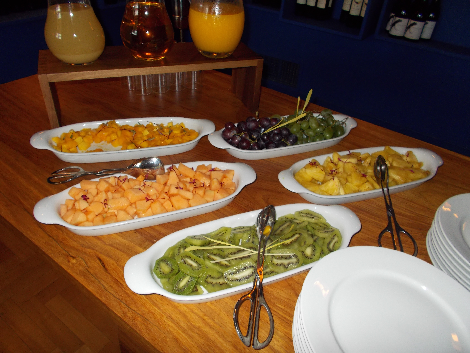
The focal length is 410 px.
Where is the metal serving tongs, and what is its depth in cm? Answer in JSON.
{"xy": [257, 286], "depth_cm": 65.4}
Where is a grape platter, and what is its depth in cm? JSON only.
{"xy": [283, 130], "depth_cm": 102.2}
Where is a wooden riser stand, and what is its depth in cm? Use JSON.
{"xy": [135, 67], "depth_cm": 102.9}
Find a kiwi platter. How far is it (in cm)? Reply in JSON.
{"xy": [240, 253], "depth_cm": 70.1}
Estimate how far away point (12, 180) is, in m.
0.897
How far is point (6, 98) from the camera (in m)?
1.206
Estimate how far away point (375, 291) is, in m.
0.624
